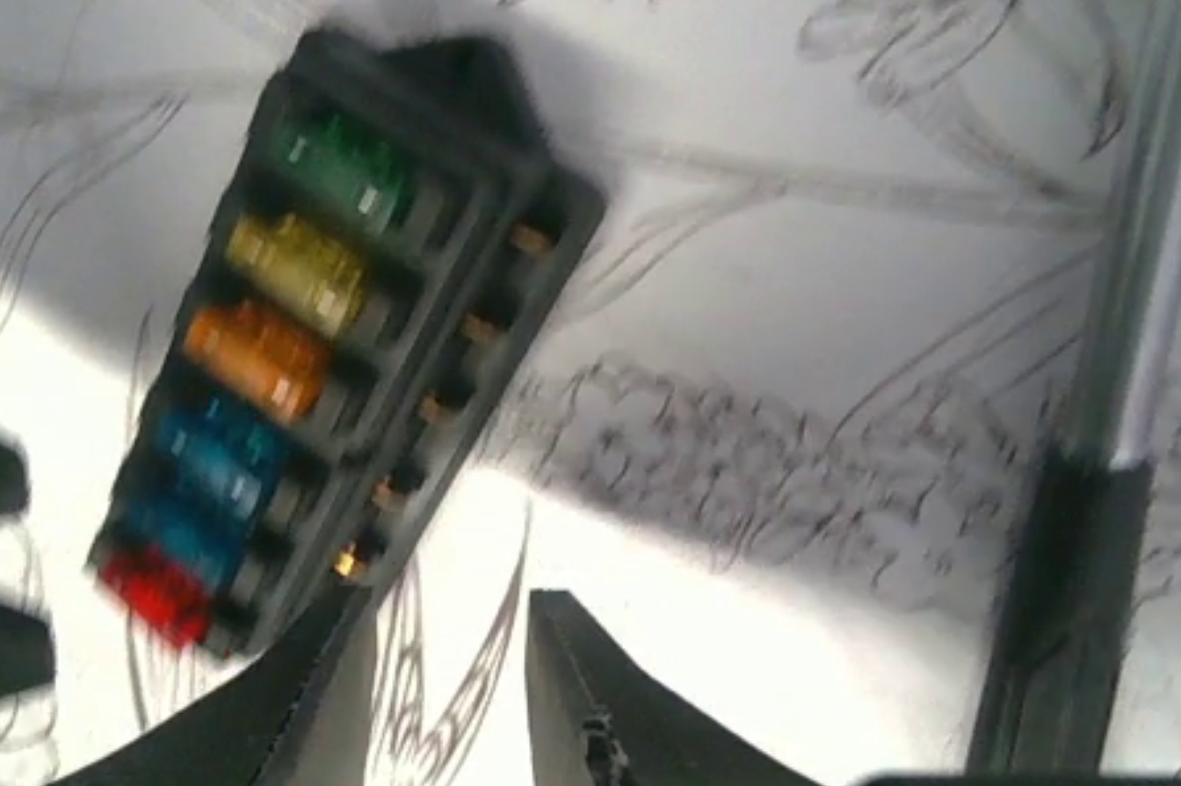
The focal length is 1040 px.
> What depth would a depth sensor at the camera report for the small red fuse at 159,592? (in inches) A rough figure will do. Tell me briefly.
It's roughly 6 inches from the lens.
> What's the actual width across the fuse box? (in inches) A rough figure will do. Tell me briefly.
I'd estimate 2 inches.
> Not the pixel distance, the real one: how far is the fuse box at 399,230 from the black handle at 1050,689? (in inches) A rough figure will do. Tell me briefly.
4 inches
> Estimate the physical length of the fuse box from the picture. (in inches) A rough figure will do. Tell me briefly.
Best guess, 4 inches.
